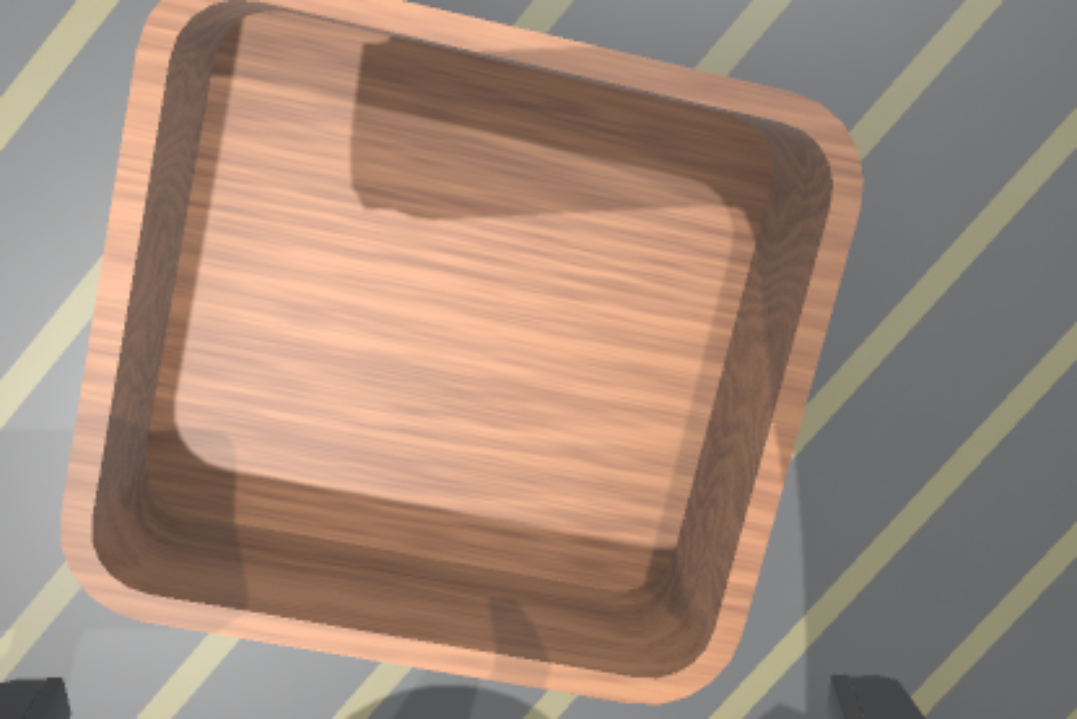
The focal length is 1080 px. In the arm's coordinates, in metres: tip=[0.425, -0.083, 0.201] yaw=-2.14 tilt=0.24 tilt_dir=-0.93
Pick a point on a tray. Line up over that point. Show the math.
Tray: at (447, 338)
Spot straight below the gripper: (444, 366)
Gap right in the image ≈ 0.001 m
Gap up in the image ≈ 0.008 m
Image right, in the arm's axes = (cos(yaw), sin(yaw)) = (cos(-2.14), sin(-2.14)) = (-0.539, -0.842)
Image up, in the arm's axes = (-sin(yaw), cos(yaw)) = (0.842, -0.539)
Move = gap right * image right + gap up * image up = 0.001 * (-0.539, -0.842) + 0.008 * (0.842, -0.539) = (0.006, -0.005) m
Target = tip + move = (0.425, -0.083) + (0.006, -0.005) = (0.431, -0.088) m
Distance to move = sqrt(0.006^2 + (-0.005)^2) = 0.008 m
Lined up to begin with (within 0.02 m)? 0.008 < 0.02, so yes
